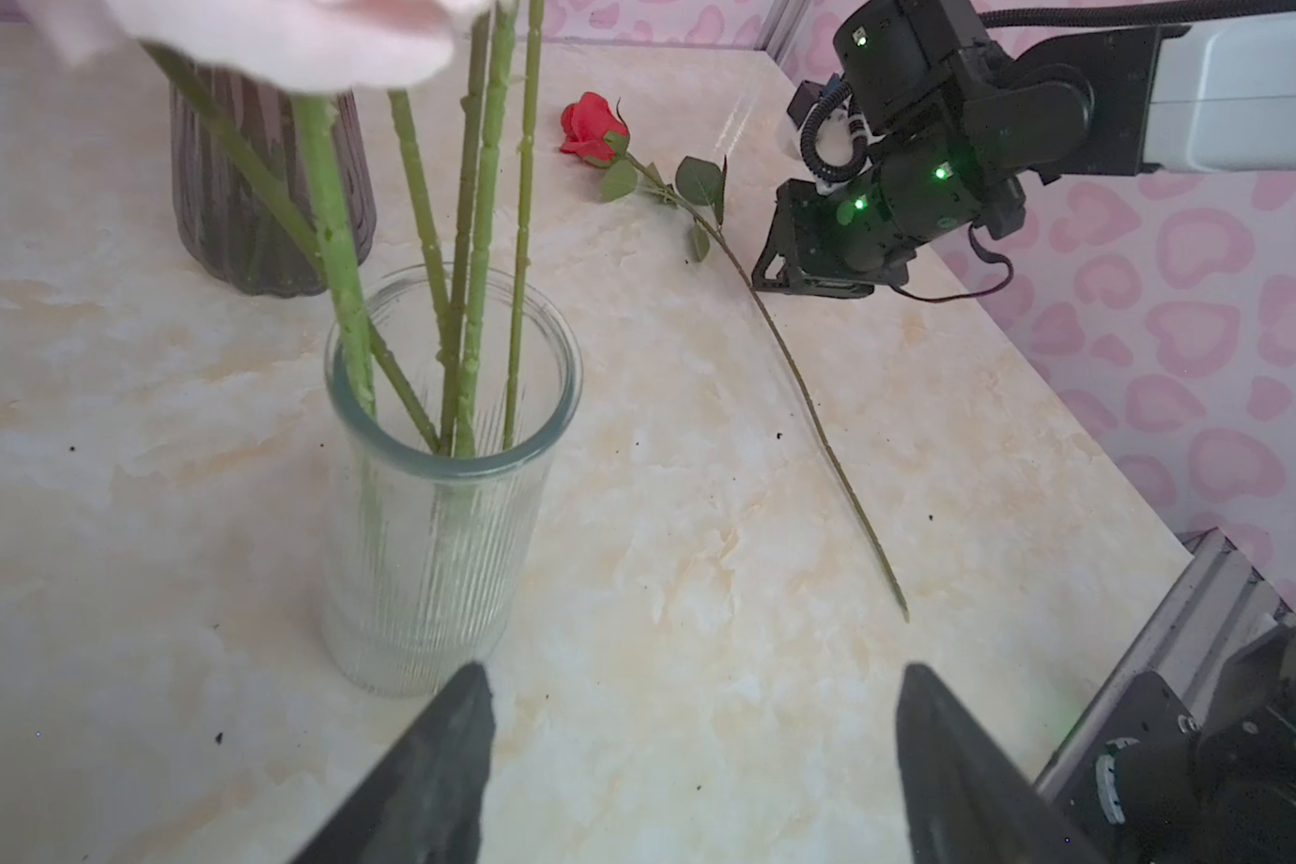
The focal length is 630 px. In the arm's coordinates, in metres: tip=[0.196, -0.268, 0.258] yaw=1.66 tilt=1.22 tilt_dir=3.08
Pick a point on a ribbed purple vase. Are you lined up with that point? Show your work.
Ribbed purple vase: at (234, 236)
Spot straight below the gripper: (460, 856)
Error right in the image ≈ -0.181 m
Error up in the image ≈ 0.249 m
Image right, in the arm's axes = (cos(yaw), sin(yaw)) = (cos(1.66), sin(1.66)) = (-0.089, 0.996)
Image up, in the arm's axes = (-sin(yaw), cos(yaw)) = (-0.996, -0.089)
Move = error right × image right + error up × image up = -0.181 × (-0.089, 0.996) + 0.249 × (-0.996, -0.089) = (-0.232, -0.202) m
Target = tip + move = (0.196, -0.268) + (-0.232, -0.202) = (-0.036, -0.470) m
Distance to move = √((-0.232)² + (-0.202)²) = 0.308 m
Lined up (within 0.02 m)? 0.308 ≥ 0.02, so no
